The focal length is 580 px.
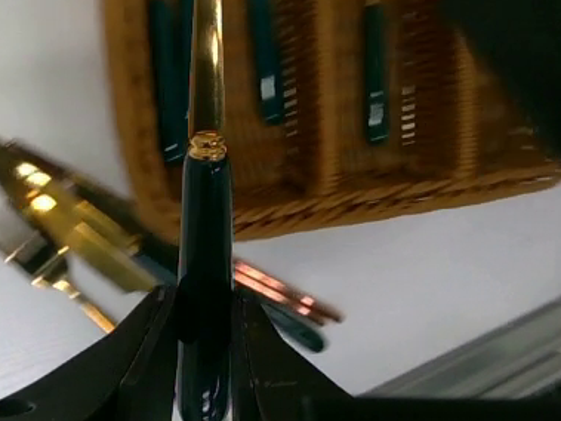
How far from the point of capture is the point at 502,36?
185mm

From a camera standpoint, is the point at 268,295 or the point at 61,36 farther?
the point at 268,295

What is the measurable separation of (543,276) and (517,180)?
5.94 inches

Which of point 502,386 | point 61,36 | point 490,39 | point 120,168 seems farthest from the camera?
point 502,386

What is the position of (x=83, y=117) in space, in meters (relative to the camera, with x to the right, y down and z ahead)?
(-0.101, -0.048, 0.293)

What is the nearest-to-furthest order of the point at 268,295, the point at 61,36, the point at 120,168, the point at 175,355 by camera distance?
the point at 175,355 → the point at 61,36 → the point at 120,168 → the point at 268,295

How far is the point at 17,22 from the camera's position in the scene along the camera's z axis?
0.272 m

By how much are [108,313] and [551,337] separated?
0.365 metres

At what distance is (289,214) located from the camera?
0.958ft

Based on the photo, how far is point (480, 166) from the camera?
1.241 feet

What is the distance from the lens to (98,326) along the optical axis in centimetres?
31.1

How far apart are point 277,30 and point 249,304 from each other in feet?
0.738

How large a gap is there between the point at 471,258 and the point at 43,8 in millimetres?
327

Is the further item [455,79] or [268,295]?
[268,295]

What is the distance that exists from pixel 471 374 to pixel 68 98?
35.3cm

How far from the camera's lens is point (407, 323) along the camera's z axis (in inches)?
16.35

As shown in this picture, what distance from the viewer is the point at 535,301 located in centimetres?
47.5

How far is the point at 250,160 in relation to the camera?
1.082 ft

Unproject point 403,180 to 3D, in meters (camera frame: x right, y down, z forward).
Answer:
(0.068, -0.017, 0.337)

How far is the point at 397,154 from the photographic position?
37.4cm

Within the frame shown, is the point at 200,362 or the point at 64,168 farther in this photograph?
the point at 64,168

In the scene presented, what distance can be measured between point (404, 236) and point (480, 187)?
0.072 m

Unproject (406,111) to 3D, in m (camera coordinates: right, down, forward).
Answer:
(0.076, -0.060, 0.369)
